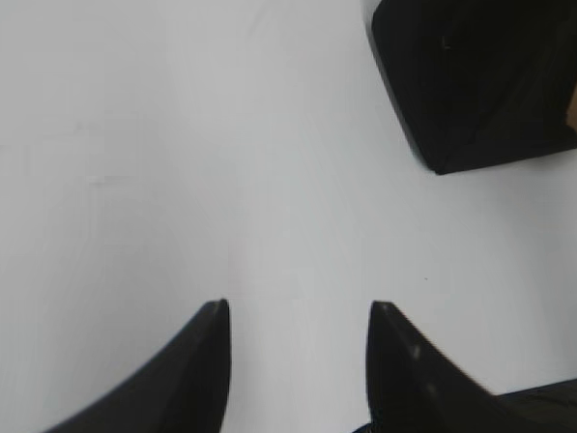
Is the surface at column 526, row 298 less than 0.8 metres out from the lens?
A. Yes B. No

A

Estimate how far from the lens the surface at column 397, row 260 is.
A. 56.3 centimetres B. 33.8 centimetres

B

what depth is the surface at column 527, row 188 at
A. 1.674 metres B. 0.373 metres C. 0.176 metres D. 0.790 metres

B

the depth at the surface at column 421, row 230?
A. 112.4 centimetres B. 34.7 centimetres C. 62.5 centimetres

B

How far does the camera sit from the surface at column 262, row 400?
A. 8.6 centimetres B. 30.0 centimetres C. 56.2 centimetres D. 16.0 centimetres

B

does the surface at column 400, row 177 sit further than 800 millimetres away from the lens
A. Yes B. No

B

